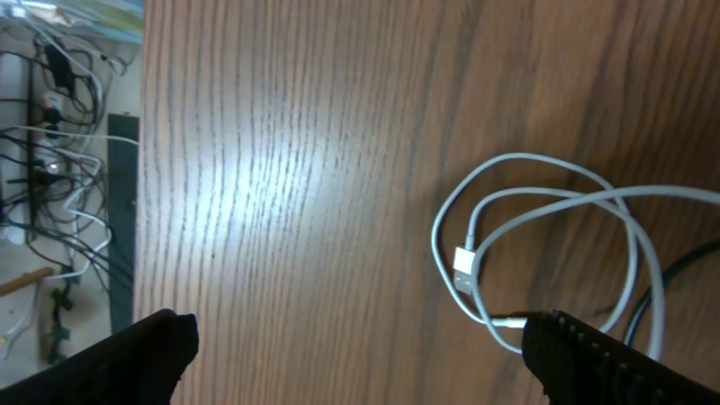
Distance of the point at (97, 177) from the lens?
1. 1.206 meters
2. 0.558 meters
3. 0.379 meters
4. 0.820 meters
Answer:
1
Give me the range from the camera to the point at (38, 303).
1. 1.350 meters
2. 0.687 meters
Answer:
1
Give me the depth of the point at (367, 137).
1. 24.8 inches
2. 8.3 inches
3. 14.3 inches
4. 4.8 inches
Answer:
2
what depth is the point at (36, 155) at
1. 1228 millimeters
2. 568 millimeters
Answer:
1
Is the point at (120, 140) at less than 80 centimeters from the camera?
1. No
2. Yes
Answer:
1
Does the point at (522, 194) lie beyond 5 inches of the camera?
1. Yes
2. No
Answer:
1
